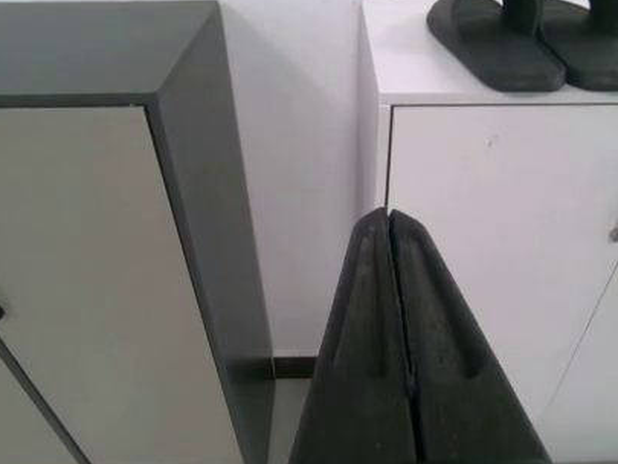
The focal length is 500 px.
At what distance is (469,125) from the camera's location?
0.35m

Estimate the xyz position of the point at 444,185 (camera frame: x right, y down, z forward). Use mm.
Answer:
(106, -36, 386)

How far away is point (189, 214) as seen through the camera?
427 mm

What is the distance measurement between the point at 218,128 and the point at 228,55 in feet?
0.35

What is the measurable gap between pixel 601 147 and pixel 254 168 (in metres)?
0.43

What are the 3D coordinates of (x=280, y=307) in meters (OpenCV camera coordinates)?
(-0.048, 0.127, 0.846)

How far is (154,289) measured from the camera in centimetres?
46.8

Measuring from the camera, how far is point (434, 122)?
0.35 metres

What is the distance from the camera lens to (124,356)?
21.09 inches

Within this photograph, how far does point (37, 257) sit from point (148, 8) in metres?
0.27

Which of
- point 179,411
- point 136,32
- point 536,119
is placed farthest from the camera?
point 179,411

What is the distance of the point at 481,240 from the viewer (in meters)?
0.42

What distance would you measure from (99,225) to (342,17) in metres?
0.34

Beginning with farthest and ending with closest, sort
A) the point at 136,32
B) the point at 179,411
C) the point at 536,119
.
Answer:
the point at 179,411 → the point at 136,32 → the point at 536,119

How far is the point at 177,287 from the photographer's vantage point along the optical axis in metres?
0.47

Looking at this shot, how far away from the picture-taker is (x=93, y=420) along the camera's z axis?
62.1 cm

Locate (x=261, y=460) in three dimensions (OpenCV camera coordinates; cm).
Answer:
(-7.3, 35.1, 76.5)

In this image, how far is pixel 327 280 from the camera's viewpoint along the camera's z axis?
800 millimetres

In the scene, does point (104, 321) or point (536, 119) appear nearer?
point (536, 119)

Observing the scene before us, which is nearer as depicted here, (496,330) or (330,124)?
(496,330)

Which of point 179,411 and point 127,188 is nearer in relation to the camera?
point 127,188

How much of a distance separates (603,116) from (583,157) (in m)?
0.03

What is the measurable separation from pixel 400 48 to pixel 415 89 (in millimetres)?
88
